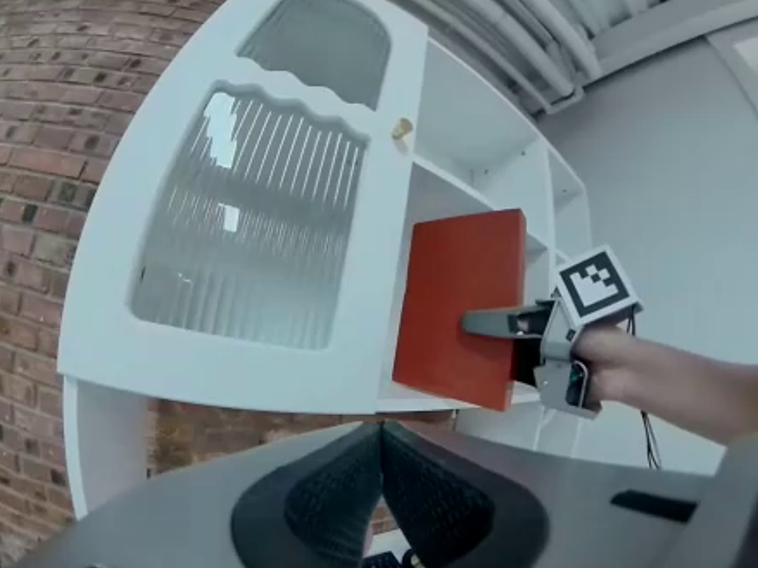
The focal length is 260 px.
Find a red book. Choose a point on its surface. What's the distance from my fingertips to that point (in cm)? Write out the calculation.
Where the fingertips would meet: at (400, 423), depth ≈ 11.0 cm
Red book: at (470, 259), depth ≈ 34.0 cm
Ahead = object depth - fingertip depth = 34.0 - 11.0 = 23.0 cm
Right of the fingertips ≈ 11.1 cm
Down from the fingertips ≈ -11.3 cm
Total distance = √(ahead² + right² + down²) = √(23.0² + 11.1² + (-11.3)²) = 27.9 cm
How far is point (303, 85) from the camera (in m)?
0.23
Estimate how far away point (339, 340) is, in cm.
24.9
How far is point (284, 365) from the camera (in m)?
0.23
